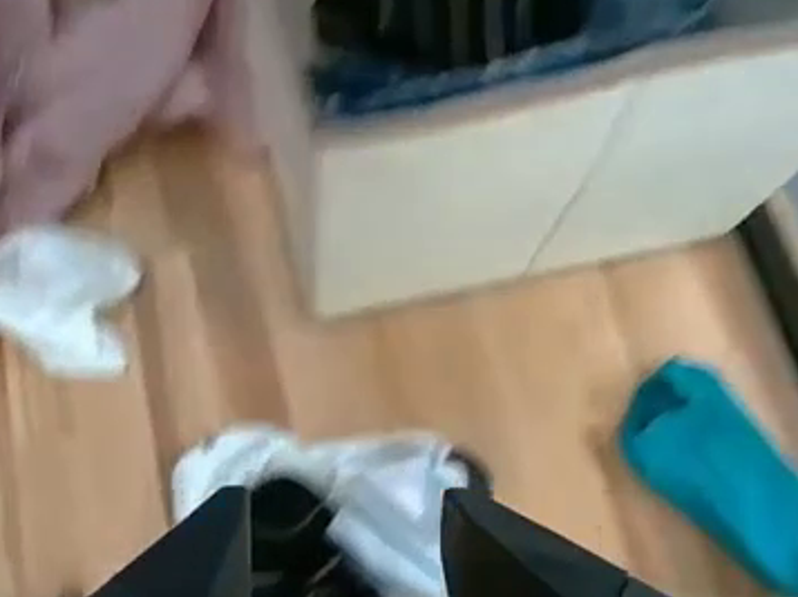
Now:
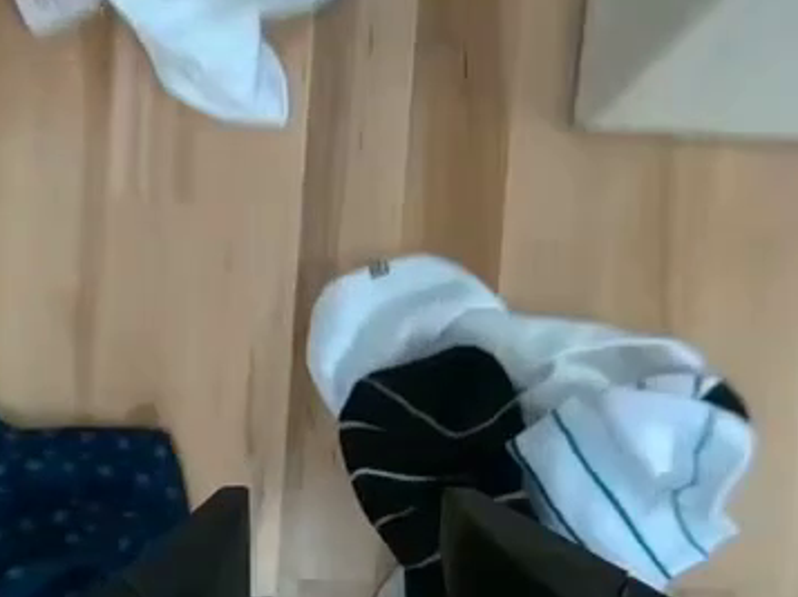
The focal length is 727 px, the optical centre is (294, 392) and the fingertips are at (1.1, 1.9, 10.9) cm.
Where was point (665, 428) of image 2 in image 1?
[410, 483]
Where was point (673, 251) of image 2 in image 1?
[400, 378]
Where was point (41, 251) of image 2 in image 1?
out of view
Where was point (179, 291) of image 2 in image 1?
[77, 500]
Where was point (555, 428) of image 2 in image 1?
[351, 509]
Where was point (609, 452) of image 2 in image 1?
[388, 512]
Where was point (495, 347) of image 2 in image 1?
[294, 474]
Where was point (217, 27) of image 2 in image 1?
[67, 321]
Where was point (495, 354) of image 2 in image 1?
[294, 479]
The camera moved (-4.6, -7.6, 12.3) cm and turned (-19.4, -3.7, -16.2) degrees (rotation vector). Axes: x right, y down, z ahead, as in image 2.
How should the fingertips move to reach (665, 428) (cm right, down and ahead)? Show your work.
Match in image 1: (410, 483)
Lens distortion: small
Corrected for the turn = (410, 483) rotated by (19.4, 3.7, 16.2) degrees = (464, 273)
Parallax in x = 464 - 665 = -201 px
Pixels from centre = 464 - 294 = 170 px
Depth = (focal length × move right - pixels from centre × move ahead) / parallax = (727 × (-4.6) - 170 × 12.3) / (-201) = (-3344.2 - 2091) / (-201) = -5435.2 / (-201) = 27.0 cm
Right of the camera = (x - centre x) × depth / focal length = (665 - 294) × 27.0 / 727 = 13.8 cm
Down from the camera = (y - centre y) × depth / focal length = (428 - 392) × 27.0 / 727 = 1.3 cm
Offset = (right, down, depth) - fingertips = (13.8, 1.3, 27.0) - (1.1, 1.9, 10.9) = (12.7, -0.6, 16.1) cm
Between the fingers? no
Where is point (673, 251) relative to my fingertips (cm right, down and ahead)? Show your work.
Match in image 1: (400, 378)
Lens distortion: small
Corrected for the turn = (400, 378) rotated by (19.4, 3.7, 16.2) degrees = (492, 162)
Parallax in x = 492 - 673 = -181 px
Pixels from centre = 492 - 294 = 198 px
Depth = (focal length × move right - pixels from centre × move ahead) / parallax = (727 × (-4.6) - 198 × 12.3) / (-181) = (-3344.2 - 2435.4) / (-181) = -5779.6 / (-181) = 31.9 cm
Right of the camera ≈ 16.8 cm
Down from the camera ≈ -6.3 cm
Offset = (right, down, depth) - fingertips = (16.8, -6.3, 31.9) - (1.1, 1.9, 10.9) = (15.7, -8.2, 21.0) cm
Between the fingers? no
